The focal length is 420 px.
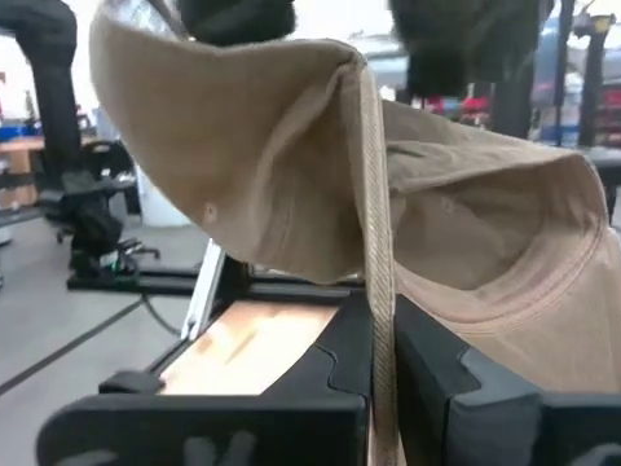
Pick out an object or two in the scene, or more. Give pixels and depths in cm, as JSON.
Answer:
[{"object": "lifted tan hat", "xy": [371, 298], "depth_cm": 9.4}]

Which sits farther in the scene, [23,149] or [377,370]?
[23,149]

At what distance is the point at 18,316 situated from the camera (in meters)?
2.66

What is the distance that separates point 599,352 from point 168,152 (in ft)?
0.58

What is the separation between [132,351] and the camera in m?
2.17

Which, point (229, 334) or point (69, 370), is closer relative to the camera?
point (229, 334)

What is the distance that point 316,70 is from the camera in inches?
5.07

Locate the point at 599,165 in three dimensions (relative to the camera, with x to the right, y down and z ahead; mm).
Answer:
(681, -160, 938)

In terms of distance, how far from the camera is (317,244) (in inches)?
6.10

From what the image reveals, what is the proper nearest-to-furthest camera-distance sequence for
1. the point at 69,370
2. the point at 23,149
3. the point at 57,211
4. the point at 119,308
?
the point at 57,211 → the point at 69,370 → the point at 119,308 → the point at 23,149

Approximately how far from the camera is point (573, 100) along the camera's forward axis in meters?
1.25

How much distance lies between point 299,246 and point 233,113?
52 millimetres

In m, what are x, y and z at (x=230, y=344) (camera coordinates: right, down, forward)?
(-0.090, 0.128, 0.487)

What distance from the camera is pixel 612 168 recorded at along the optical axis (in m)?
0.93

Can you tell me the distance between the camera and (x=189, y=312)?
0.52 meters

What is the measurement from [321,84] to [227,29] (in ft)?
0.13

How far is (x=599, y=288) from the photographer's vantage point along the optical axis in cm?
15.5

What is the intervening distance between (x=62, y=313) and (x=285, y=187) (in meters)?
2.98
